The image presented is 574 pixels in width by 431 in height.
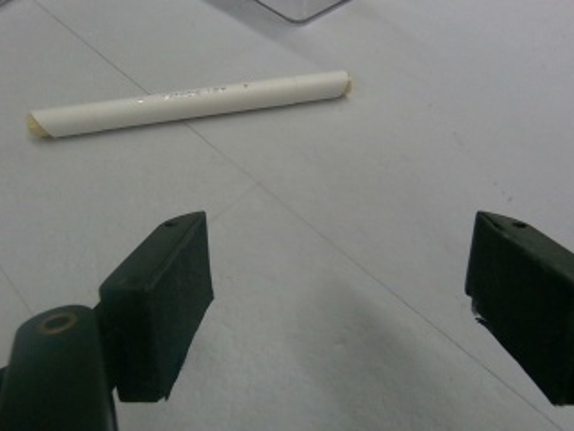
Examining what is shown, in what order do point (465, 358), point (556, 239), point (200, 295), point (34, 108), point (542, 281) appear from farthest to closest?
point (34, 108) > point (556, 239) > point (465, 358) > point (200, 295) > point (542, 281)

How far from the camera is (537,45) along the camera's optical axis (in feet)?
0.745

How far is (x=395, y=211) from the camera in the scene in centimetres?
16.1

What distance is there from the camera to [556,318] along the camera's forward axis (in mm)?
67

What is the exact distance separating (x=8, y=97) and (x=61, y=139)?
0.044 metres

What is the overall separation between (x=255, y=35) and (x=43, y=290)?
171 mm

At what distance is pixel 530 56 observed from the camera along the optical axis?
221 mm

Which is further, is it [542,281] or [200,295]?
[200,295]

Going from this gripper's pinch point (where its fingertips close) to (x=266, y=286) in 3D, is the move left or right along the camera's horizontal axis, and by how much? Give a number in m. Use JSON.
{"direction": "left", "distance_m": 0.021}

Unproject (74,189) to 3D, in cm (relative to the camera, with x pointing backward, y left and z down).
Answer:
(-16.5, 8.8, -1.1)

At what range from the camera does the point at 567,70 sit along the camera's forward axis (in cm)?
21.5

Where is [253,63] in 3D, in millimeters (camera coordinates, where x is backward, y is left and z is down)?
(-212, 18, -82)

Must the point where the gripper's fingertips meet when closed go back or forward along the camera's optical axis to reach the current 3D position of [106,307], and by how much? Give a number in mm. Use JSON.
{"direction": "back", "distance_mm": 45}

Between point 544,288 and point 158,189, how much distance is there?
141 millimetres

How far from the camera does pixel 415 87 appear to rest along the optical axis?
0.204 meters

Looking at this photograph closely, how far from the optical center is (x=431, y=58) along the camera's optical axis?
0.713 ft

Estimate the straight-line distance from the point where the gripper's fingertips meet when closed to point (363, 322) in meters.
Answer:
0.041

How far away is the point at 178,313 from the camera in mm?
78

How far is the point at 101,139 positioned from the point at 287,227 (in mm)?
97

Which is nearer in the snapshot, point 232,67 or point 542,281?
point 542,281

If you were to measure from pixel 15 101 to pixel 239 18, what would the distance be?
128mm

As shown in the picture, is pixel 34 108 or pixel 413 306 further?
pixel 34 108

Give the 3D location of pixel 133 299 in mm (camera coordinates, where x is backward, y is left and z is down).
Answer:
(-66, 25, 14)

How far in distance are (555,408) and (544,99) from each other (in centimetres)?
15.6

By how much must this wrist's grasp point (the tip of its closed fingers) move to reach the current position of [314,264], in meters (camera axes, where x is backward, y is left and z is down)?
(-0.036, 0.003, 0.012)

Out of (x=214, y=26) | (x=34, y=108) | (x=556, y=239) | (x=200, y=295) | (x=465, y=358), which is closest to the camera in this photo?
(x=200, y=295)

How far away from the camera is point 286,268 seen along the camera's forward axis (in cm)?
14.6
